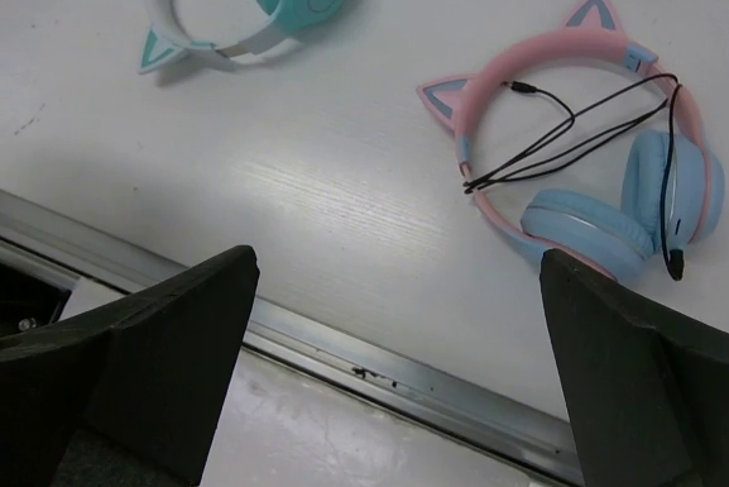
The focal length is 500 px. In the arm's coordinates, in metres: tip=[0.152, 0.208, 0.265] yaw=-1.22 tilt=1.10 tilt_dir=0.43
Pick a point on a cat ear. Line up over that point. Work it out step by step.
Cat ear: pixel (596, 13)
Where the gripper would land: (459, 290)
Gap right in the picture ≈ 0.115 m
Gap up in the picture ≈ 0.217 m
Picture right, in the arm's axes = (cos(yaw), sin(yaw)) = (cos(-1.22), sin(-1.22)) = (0.344, -0.939)
Picture up, in the arm's axes = (-sin(yaw), cos(yaw)) = (0.939, 0.344)
Move = gap right * picture right + gap up * picture up = 0.115 * (0.344, -0.939) + 0.217 * (0.939, 0.344) = (0.243, -0.033) m
New position = tip + move = (0.152, 0.208) + (0.243, -0.033) = (0.395, 0.175) m
Distance to move = sqrt(0.243^2 + (-0.033)^2) = 0.245 m
Lined up before the move (within 0.02 m)? 0.245 >= 0.02, so no
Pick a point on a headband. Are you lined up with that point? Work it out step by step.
Headband: pixel (459, 99)
Where the gripper would land: (459, 290)
Gap right in the picture ≈ 0.003 m
Gap up in the picture ≈ 0.149 m
Picture right, in the arm's axes = (cos(yaw), sin(yaw)) = (cos(-1.22), sin(-1.22)) = (0.344, -0.939)
Picture up, in the arm's axes = (-sin(yaw), cos(yaw)) = (0.939, 0.344)
Move = gap right * picture right + gap up * picture up = 0.003 * (0.344, -0.939) + 0.149 * (0.939, 0.344) = (0.141, 0.048) m
New position = tip + move = (0.152, 0.208) + (0.141, 0.048) = (0.293, 0.256) m
Distance to move = sqrt(0.141^2 + 0.048^2) = 0.149 m
Lined up (within 0.02 m)? 0.149 >= 0.02, so no
